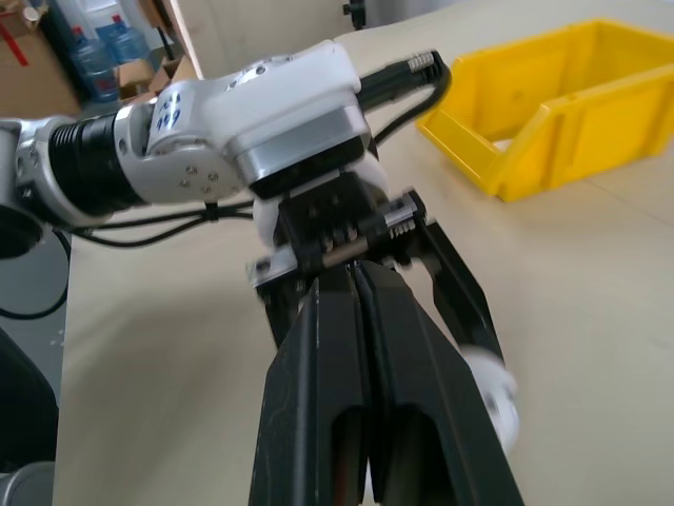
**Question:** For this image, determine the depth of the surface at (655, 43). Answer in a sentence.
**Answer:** The image puts the surface at (655, 43) at a depth of 34.9 cm.

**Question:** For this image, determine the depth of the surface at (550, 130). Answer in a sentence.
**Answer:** The image puts the surface at (550, 130) at a depth of 28.4 cm.

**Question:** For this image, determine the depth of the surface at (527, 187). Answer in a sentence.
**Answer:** The image puts the surface at (527, 187) at a depth of 32.5 cm.

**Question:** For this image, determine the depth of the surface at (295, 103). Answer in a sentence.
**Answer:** The image puts the surface at (295, 103) at a depth of 14.1 cm.

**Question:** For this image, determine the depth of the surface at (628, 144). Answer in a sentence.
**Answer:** The image puts the surface at (628, 144) at a depth of 31.5 cm.

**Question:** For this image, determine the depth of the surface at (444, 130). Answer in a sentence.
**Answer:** The image puts the surface at (444, 130) at a depth of 35.1 cm.

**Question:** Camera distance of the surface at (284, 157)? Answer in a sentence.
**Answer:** The camera sees the surface at (284, 157) at a depth of 14.7 cm.

